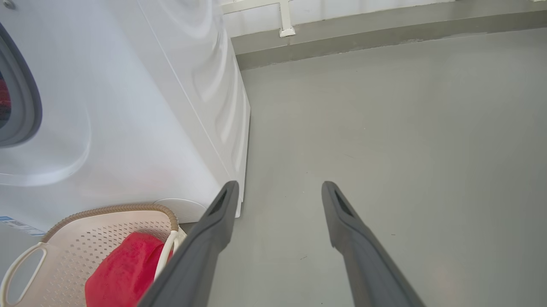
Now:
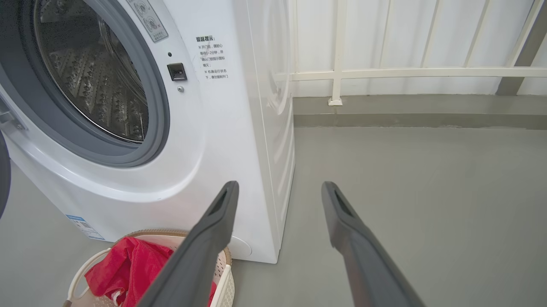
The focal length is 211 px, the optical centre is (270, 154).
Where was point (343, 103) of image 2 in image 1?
[296, 32]
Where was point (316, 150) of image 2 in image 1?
[273, 90]
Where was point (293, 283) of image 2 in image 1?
[261, 231]
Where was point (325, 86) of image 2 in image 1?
[275, 15]
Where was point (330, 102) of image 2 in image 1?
[281, 33]
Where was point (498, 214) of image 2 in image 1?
[462, 121]
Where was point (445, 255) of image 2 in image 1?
[412, 171]
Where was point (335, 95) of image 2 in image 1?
[285, 23]
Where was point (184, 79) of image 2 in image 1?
out of view
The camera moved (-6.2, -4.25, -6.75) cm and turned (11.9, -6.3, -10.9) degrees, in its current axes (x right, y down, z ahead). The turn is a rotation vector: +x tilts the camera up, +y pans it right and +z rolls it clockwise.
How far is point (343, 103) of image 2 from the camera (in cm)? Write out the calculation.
Match in image 1: (296, 32)
Lens distortion: small
With the camera's turn undone = (296, 32) rotated by (-11.9, 6.3, 10.9) degrees = (334, 91)
Parallax in y = 91 - 103 = -12 px
Pixels from centre = 91 - 154 = -63 px
Depth = (focal length * move down - pixels from centre * move ahead) / parallax = (211 * (-4.25) - (-63) * (-6.75)) / (-12) = (-896.75 - 425.25) / (-12) = -1322 / (-12) = 110.2 cm
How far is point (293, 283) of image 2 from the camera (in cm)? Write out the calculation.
Match in image 1: (261, 231)
Lens distortion: small
With the camera's turn undone = (261, 231) rotated by (-11.9, 6.3, 10.9) degrees = (264, 284)
Parallax in x = 264 - 293 = -29 px
Pixels from centre = 264 - 270 = -6 px
Depth = (focal length * move right - pixels from centre * move ahead) / parallax = (211 * (-6.2) - (-6) * (-6.75)) / (-29) = (-1308.2 - 40.5) / (-29) = -1348.7 / (-29) = 46.5 cm
